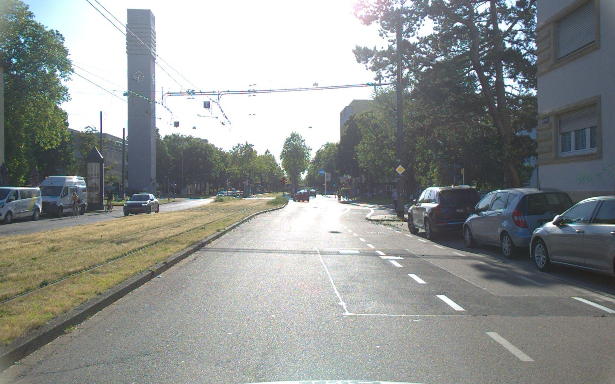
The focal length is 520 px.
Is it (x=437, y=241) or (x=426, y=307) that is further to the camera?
(x=437, y=241)

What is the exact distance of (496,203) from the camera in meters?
13.1

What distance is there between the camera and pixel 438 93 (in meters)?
29.6

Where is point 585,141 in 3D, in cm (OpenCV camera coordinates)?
(878, -146, 1663)

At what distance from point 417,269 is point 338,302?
11.6ft

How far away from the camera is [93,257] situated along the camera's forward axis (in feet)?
34.1

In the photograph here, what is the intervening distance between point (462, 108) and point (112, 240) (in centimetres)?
2189

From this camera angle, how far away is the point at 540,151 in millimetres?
19120

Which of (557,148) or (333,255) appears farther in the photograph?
(557,148)

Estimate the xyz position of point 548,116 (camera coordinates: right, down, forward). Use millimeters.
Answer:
(8463, -2484, 18528)

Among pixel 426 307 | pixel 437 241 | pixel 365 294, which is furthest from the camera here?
pixel 437 241

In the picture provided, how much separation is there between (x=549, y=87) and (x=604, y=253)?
11654 mm

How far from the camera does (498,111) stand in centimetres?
2950

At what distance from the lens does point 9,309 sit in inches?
234

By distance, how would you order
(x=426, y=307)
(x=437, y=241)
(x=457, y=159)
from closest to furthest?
(x=426, y=307) < (x=437, y=241) < (x=457, y=159)

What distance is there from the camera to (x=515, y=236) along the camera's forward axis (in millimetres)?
11909

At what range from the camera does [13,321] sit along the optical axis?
18.0 ft

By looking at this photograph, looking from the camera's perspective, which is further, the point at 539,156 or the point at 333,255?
the point at 539,156

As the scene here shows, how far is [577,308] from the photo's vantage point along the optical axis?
6906mm

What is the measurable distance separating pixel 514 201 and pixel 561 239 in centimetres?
278

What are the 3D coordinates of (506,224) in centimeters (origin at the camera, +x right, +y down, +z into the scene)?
(464, 81, 1236)

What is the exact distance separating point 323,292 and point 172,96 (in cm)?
2449

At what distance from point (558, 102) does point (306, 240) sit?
988 centimetres
